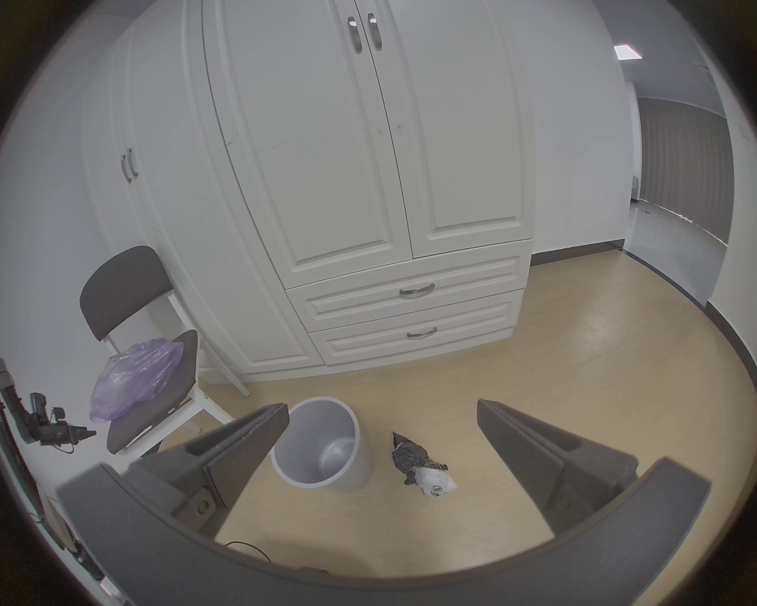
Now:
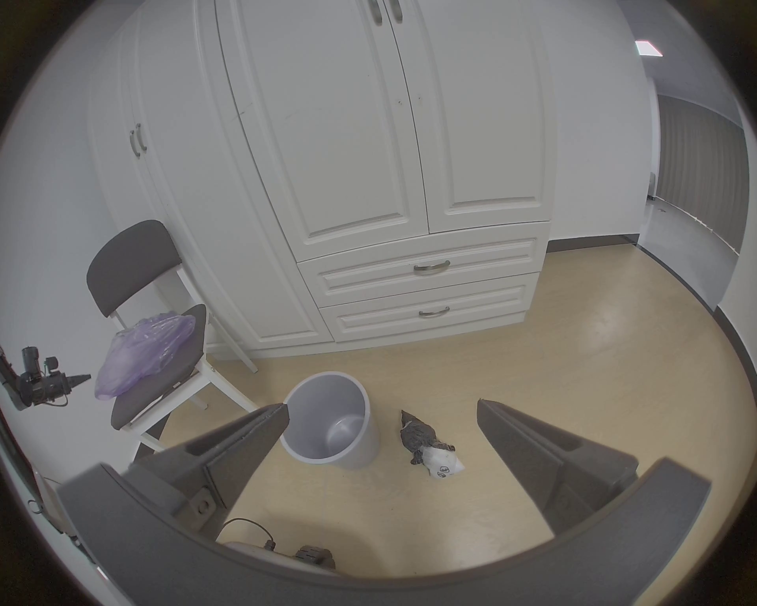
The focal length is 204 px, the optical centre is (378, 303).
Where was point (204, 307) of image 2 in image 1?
[195, 332]
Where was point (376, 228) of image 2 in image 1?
[361, 255]
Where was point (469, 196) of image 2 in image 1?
[450, 220]
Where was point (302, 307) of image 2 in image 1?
[292, 332]
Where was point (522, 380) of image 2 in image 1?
[512, 395]
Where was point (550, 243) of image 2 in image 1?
[534, 256]
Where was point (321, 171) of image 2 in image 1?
[306, 201]
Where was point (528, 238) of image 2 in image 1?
[511, 257]
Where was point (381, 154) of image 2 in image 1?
[363, 184]
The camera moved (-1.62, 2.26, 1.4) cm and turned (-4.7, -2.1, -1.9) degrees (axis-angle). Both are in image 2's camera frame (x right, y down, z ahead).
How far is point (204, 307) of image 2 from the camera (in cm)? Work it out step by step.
In image 1: (195, 332)
Lens distortion: too large to triangulate
Depth by eye ≈ 58.6 cm
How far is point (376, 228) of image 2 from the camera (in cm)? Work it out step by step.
In image 1: (361, 255)
Lens distortion: small
With the camera's turn undone = (361, 255) rotated by (4.7, 2.1, 1.9) degrees = (370, 237)
Shift in y = 237 − 228 = 9 px, too small to triangulate
Depth by eye ≈ 52.6 cm
